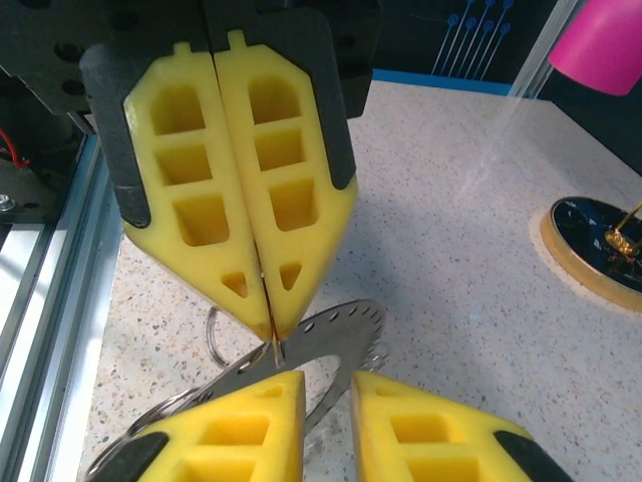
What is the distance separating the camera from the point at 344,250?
0.355 m

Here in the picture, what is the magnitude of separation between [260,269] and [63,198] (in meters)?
0.320

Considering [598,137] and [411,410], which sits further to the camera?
[598,137]

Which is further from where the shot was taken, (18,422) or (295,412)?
(18,422)

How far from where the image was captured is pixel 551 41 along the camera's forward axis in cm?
71.5

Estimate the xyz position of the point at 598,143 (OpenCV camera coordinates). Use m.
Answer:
(0.464, -0.171, 0.654)

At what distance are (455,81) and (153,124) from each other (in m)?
0.784

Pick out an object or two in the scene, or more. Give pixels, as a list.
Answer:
- keyring [339,326]

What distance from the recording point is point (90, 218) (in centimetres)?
33.0

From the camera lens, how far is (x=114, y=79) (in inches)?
3.13

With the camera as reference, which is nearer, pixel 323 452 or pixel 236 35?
pixel 236 35

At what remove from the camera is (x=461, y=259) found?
378 millimetres

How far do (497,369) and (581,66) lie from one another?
0.295m

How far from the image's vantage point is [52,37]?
0.088 metres

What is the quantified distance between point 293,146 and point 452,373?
252 mm

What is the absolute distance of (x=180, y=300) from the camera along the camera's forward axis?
0.933 feet

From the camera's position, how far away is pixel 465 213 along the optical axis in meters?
0.433

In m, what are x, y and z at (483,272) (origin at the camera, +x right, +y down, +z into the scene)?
(0.152, 0.026, 0.371)
